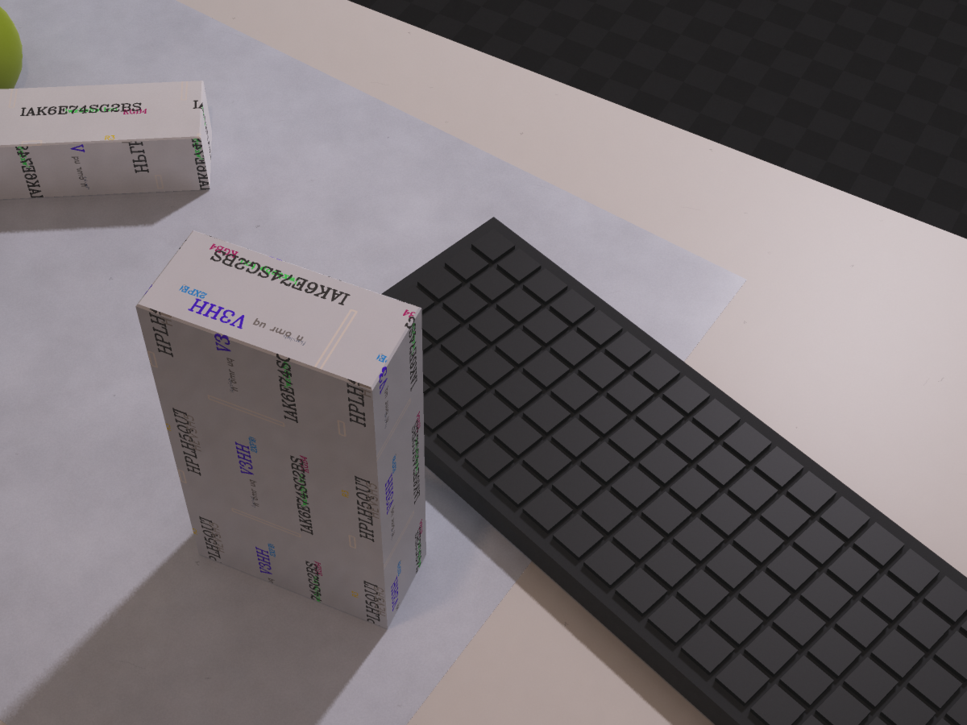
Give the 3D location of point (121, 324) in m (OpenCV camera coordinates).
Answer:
(-0.184, -0.019, 0.744)

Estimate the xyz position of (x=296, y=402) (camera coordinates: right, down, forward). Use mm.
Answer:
(-67, 14, 530)

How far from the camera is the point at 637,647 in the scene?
62.9 centimetres

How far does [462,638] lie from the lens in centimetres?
63.9

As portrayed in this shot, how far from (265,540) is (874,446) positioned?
0.296 meters

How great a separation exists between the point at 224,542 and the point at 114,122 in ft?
0.858

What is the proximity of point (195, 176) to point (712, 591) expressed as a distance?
0.362 metres

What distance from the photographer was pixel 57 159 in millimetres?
776

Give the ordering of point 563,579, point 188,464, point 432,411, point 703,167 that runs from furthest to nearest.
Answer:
point 703,167 > point 432,411 > point 563,579 > point 188,464

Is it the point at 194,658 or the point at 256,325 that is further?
the point at 194,658

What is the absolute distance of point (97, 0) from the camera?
35.53 inches

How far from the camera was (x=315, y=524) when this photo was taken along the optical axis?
0.594 m

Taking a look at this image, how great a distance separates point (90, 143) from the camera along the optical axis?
2.524 feet

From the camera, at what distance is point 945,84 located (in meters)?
2.071

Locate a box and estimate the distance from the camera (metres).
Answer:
(292, 422), 0.541 metres

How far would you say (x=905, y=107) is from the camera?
204.0cm

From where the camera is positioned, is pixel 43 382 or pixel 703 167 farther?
pixel 703 167

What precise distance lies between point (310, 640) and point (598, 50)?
62.60 inches
